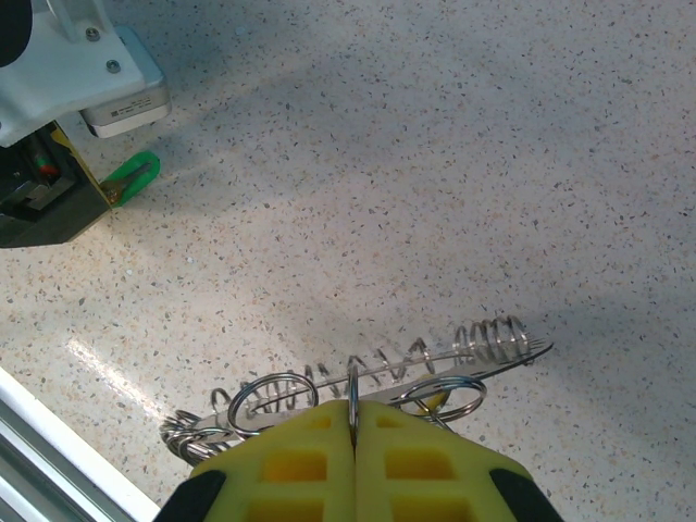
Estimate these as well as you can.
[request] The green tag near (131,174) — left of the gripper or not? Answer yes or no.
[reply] Yes.
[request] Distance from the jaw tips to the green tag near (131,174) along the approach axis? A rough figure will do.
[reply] 21cm.
